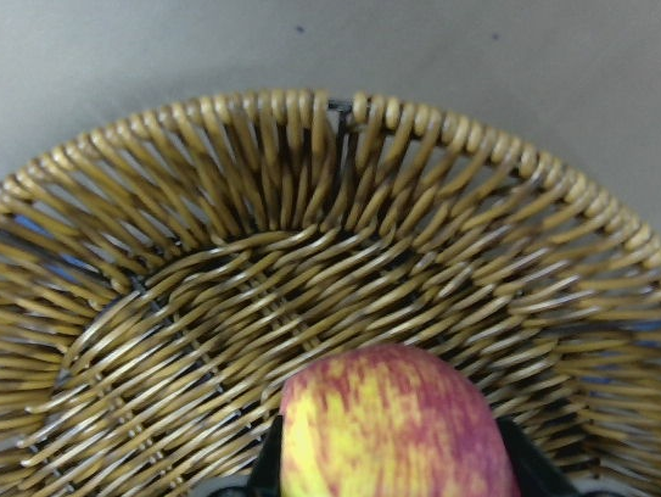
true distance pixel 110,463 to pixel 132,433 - 13 mm
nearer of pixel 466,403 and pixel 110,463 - Pixel 466,403
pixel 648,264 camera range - 146 mm
